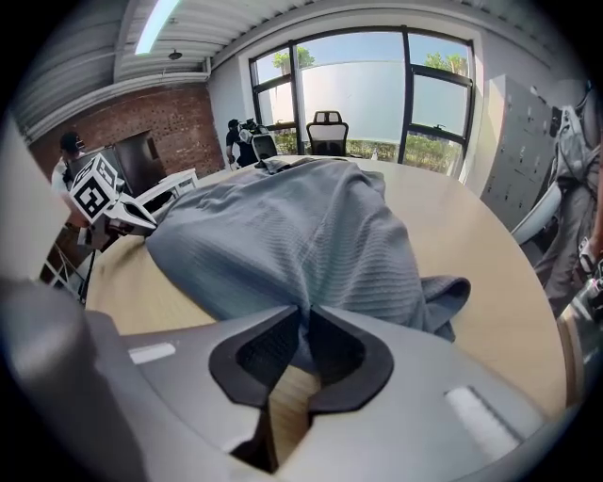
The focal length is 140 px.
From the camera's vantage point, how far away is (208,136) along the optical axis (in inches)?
88.60

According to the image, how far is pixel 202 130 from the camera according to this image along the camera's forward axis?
2077 millimetres

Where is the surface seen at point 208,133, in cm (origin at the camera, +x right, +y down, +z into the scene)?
(-207.3, -218.6, 222.4)

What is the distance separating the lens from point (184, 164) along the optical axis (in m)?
2.059

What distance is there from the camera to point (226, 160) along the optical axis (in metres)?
2.764

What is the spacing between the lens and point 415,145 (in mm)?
1436

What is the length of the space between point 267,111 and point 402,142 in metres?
2.303

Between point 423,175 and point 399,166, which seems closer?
point 423,175

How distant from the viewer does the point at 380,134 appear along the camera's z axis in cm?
159.9

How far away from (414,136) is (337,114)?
107.8cm

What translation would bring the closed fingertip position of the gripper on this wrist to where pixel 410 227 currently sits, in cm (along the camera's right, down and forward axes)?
(16.2, -6.7, 7.9)

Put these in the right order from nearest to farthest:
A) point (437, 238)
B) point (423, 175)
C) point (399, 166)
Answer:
point (437, 238) → point (423, 175) → point (399, 166)

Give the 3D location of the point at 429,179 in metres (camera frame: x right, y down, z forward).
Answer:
(0.408, -0.193, 0.368)

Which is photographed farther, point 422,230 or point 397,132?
point 397,132

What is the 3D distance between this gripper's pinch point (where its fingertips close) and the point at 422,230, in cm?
20.4

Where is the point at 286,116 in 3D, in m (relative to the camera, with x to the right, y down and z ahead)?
(-0.344, -2.048, 1.961)

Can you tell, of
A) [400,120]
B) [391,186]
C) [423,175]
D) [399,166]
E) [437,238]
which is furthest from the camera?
[400,120]

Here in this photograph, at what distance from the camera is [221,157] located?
2730 millimetres

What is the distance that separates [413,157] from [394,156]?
271 mm

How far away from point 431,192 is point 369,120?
2040 millimetres

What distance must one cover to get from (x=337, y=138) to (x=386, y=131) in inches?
30.93

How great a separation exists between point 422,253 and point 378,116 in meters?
2.272

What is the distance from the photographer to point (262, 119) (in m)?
2.133

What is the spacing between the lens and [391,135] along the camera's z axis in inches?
60.35

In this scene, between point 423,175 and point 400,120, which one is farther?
point 400,120
